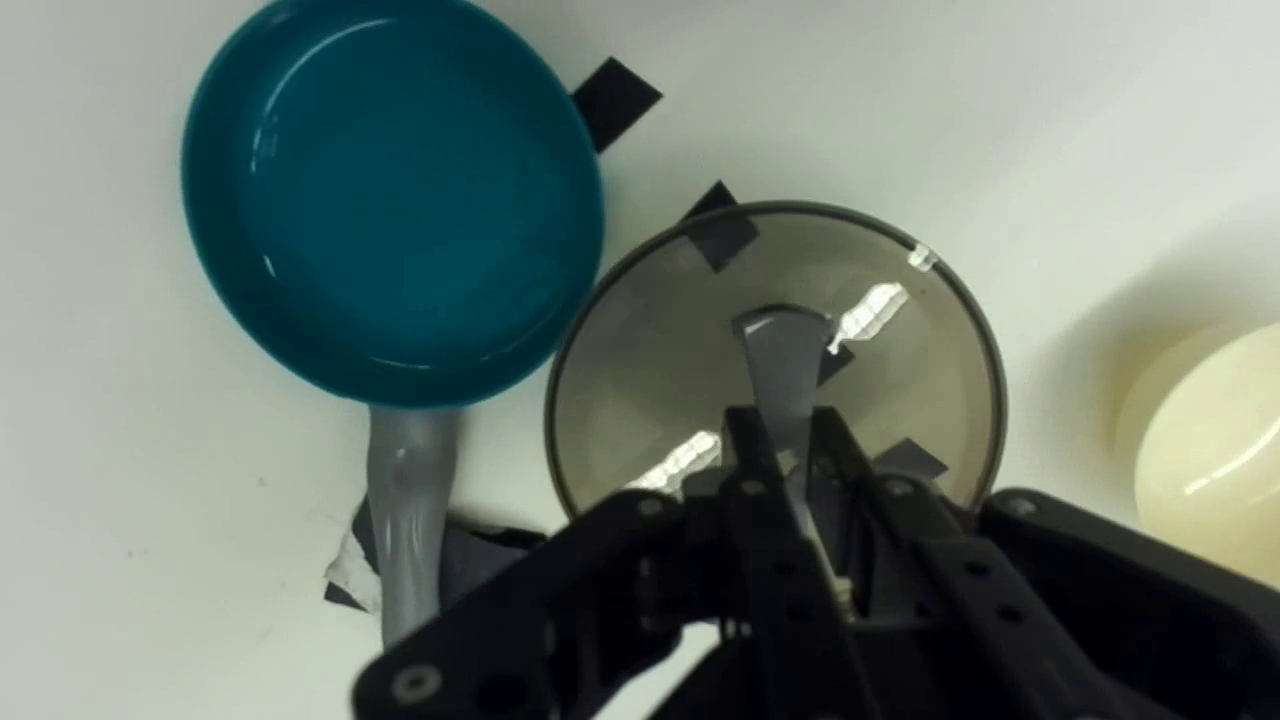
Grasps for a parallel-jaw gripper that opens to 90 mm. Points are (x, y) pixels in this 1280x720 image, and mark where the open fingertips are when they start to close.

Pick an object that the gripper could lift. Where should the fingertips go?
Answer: [[1099, 398], [1179, 421]]

